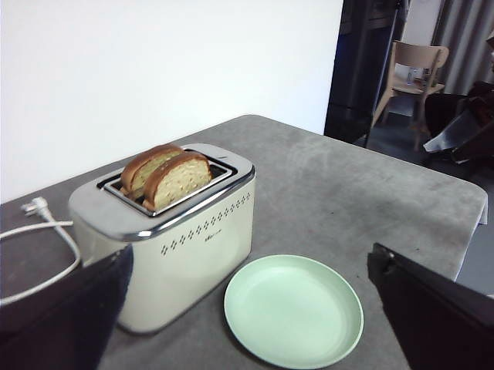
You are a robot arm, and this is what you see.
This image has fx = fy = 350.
Question: how far is the similar slice at column 147, row 163 off the gripper centerline, left or right? No need to be exact.
Answer: 14cm to the left

Question: how far is the bread at column 179, row 179 off the gripper centerline, left or right? No need to be exact.
Answer: 9cm to the left

Question: how far is the toaster at column 186, row 247 off the gripper centerline, left or right? No need to be exact.
Answer: 8cm to the left

Question: Would a 20cm advance of the TCP along its approach vector fall short of the toaster at column 186, row 247? Yes or no?
Answer: yes

Question: How deep is the similar slice at column 147, row 163 relative to the fingertips, in the gripper's pointing direction? No need to be exact.
Answer: 32cm

Question: Along the line the hand is pointing, how far ahead of the fingertips does the bread at column 179, row 179 lie? No need to be exact.
Answer: 30cm

